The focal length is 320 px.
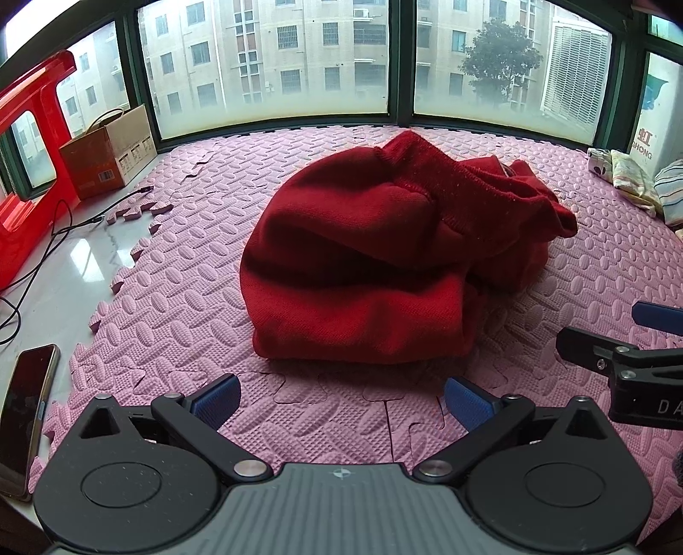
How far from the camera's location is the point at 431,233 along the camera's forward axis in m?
0.189

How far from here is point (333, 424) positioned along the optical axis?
0.179m

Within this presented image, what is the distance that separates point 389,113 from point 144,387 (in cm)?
69.2

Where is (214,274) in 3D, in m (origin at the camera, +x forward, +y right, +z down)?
(0.281, -0.121, -0.025)

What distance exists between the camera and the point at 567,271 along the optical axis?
0.270m

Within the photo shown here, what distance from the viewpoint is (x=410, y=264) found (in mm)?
197

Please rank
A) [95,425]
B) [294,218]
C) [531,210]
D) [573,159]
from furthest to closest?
[573,159]
[294,218]
[531,210]
[95,425]

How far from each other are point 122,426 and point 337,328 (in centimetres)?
13.9

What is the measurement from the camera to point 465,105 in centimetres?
60.7

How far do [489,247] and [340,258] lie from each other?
9.6 cm

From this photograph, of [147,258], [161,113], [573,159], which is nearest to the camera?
[147,258]

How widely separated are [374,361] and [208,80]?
72.5 centimetres

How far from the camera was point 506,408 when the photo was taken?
0.274 ft

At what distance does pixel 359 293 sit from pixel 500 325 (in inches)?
4.62

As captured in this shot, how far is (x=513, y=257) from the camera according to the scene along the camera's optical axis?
224 millimetres

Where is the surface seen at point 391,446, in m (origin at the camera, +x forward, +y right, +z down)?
(0.168, 0.028, 0.084)

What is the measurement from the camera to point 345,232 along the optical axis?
0.191 m

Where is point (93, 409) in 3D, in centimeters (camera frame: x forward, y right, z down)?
(7.2, -7.8, 3.4)

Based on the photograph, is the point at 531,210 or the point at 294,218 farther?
the point at 294,218

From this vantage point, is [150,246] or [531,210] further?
[150,246]

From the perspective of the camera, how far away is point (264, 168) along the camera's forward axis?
0.450m

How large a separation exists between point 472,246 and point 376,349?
0.285 feet

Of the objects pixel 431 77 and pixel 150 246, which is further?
pixel 431 77
